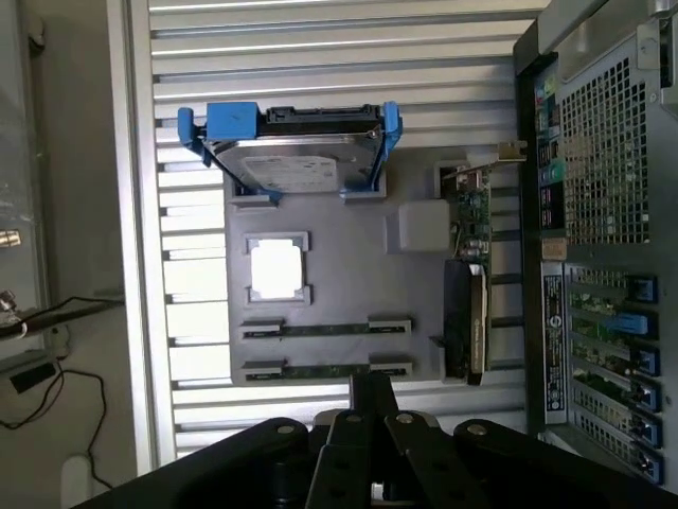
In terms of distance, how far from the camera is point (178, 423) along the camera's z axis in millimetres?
379

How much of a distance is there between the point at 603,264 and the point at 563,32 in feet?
0.54

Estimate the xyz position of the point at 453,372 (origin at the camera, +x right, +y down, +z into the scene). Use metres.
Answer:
(0.091, 0.089, 0.328)

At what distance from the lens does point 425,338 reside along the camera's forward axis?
1.217 feet

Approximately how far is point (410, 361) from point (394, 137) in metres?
0.21

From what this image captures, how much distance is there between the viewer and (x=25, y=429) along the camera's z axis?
4.041 feet

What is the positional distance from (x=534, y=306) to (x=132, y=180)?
1.234 ft

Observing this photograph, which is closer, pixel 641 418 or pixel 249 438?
pixel 249 438

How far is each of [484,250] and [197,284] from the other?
0.812ft

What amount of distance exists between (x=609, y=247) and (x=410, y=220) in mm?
141

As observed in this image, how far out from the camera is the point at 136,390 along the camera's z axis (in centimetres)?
37.6

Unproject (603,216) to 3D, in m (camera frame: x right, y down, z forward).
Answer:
(0.176, -0.028, 0.274)

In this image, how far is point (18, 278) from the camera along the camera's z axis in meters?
1.06

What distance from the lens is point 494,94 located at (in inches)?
14.79

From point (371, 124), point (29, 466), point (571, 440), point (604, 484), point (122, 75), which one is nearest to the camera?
point (604, 484)

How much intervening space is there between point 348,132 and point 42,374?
1.38m

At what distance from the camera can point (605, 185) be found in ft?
0.90

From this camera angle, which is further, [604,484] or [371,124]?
[371,124]

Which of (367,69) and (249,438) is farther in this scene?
(367,69)

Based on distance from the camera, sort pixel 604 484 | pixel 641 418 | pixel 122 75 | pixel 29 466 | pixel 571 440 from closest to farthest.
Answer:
pixel 604 484 < pixel 641 418 < pixel 571 440 < pixel 122 75 < pixel 29 466

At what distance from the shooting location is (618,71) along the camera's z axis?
0.834 ft

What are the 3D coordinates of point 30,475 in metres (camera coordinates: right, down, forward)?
(-0.920, 0.646, 1.233)

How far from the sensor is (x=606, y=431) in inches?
12.01
